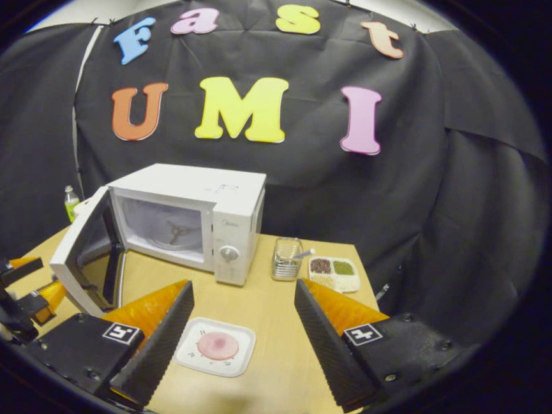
Which is the more faraway one, point (395, 228) or point (387, 133)?
Options: point (387, 133) | point (395, 228)
=> point (395, 228)
From this vantage point, how far off is point (216, 305)?
Options: 65.1 centimeters | 42.0 centimeters
=> 42.0 centimeters
Tell me how far into the scene point (274, 152) sits, measured from the camera.
Options: 38.3 centimeters | 10.0 centimeters | 74.8 centimeters | 19.6 centimeters
=> 74.8 centimeters
Tell me the distance between the camera and point (280, 332).
Options: 36.7 centimeters | 25.1 centimeters
=> 36.7 centimeters
